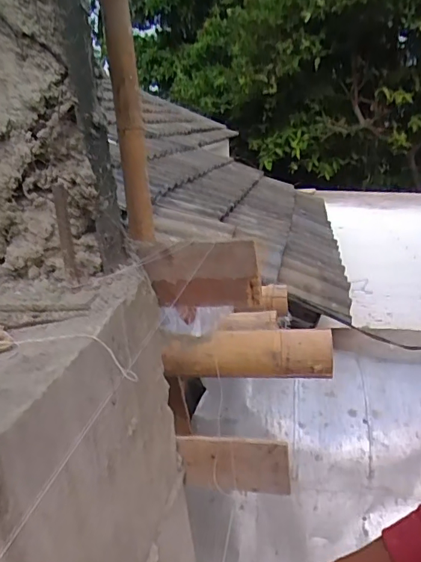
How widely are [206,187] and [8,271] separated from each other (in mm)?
2126

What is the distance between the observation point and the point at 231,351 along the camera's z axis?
40.54 inches

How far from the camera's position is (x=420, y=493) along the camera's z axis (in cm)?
158.4

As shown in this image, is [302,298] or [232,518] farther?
[302,298]

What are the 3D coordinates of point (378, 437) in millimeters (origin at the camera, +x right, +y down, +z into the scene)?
(558, 518, 1606)

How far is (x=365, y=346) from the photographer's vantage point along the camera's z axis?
6.026ft

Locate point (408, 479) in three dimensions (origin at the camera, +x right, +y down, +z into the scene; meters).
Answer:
(0.646, 0.650, 1.585)

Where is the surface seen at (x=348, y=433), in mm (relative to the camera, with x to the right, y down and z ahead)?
(459, 506, 1606)

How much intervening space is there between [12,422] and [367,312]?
7.763 feet

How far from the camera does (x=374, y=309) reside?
255.5cm

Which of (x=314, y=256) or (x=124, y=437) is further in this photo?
(x=314, y=256)

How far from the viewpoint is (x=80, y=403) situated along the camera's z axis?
0.470 m

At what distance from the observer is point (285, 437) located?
1.616 meters

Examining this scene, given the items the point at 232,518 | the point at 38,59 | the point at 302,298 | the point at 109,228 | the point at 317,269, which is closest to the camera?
the point at 38,59

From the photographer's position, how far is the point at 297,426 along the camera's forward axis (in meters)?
1.613

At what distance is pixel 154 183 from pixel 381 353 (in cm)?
128.5

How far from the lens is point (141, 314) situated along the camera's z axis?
665 mm

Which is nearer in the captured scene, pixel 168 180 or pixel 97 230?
pixel 97 230

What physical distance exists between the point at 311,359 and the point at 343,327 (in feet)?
3.014

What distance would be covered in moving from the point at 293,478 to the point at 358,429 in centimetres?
26.9

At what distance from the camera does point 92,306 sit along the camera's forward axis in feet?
1.874

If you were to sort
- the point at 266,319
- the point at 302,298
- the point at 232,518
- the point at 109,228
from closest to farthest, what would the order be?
the point at 109,228 → the point at 266,319 → the point at 232,518 → the point at 302,298

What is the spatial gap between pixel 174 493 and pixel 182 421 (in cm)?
91.8
